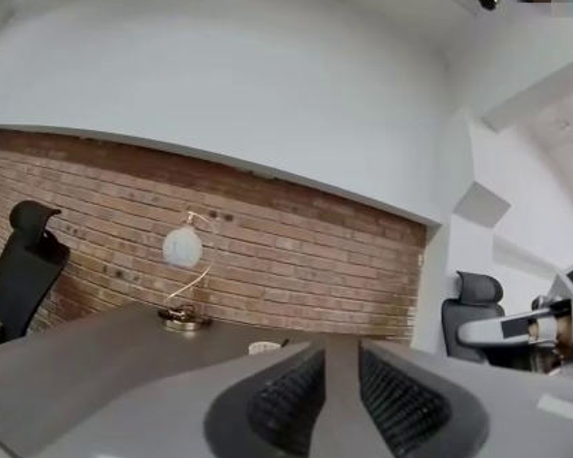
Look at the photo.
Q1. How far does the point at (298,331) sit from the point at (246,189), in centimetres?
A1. 68.5

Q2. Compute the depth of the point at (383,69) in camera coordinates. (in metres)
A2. 1.039

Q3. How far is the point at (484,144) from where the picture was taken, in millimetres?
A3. 783

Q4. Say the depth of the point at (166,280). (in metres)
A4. 0.865

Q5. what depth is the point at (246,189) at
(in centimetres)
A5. 96.4

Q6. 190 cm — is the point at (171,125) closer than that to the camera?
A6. yes

